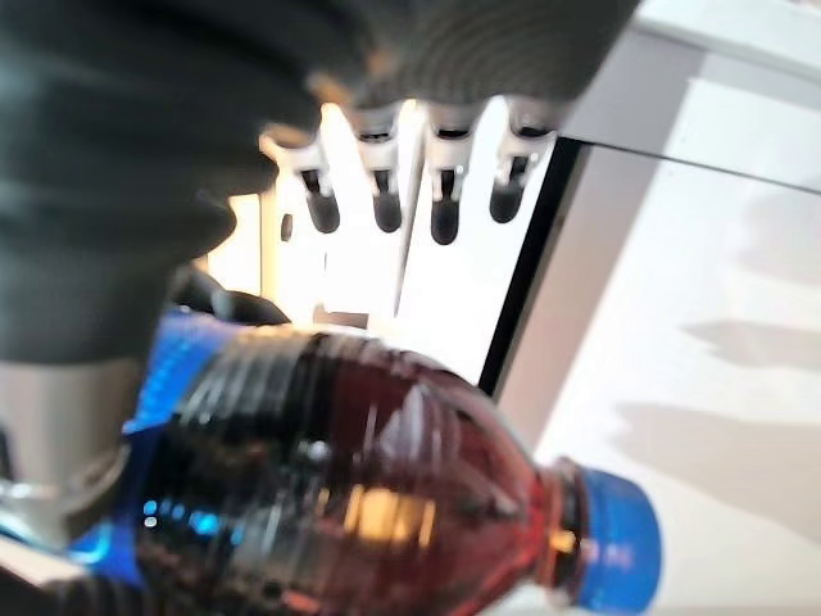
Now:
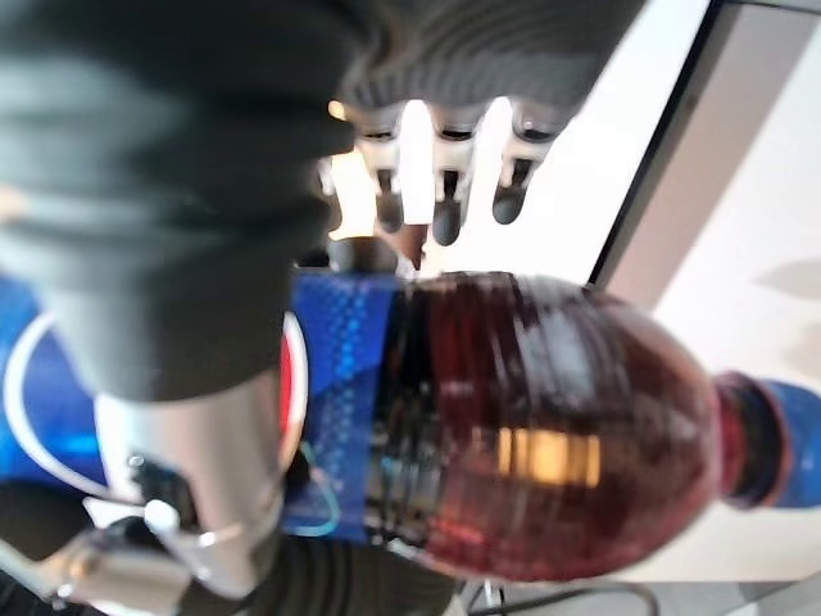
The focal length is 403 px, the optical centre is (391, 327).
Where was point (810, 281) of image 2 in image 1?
[697, 379]
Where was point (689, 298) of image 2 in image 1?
[589, 388]
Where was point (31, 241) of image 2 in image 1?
out of view
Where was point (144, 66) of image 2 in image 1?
on the gripper
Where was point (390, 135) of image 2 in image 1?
on the gripper
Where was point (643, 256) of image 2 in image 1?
[543, 342]
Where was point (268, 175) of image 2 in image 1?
on the gripper
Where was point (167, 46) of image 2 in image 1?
on the gripper
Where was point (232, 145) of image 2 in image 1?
on the gripper
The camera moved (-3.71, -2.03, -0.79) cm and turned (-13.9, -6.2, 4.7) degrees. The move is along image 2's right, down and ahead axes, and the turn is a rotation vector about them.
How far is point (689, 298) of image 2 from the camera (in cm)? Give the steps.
In image 1: (589, 388)
Lens distortion: small
Without the rotation = (589, 388) rotated by (13.9, 6.2, -4.7) degrees = (647, 271)
Disparity in x = 647 - 689 = -42 px
Pixels from centre = 647 - 391 = 256 px
Depth = (focal length * move right - pixels from centre * move ahead) / disparity = (403 * (-3.71) - 256 * (-0.79)) / (-42) = (-1495.13 - (-202.24)) / (-42) = -1292.89 / (-42) = 30.8 cm
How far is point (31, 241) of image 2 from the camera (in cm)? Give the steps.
In image 1: out of view, so can't triangulate
Estimated depth: about 5.4 cm
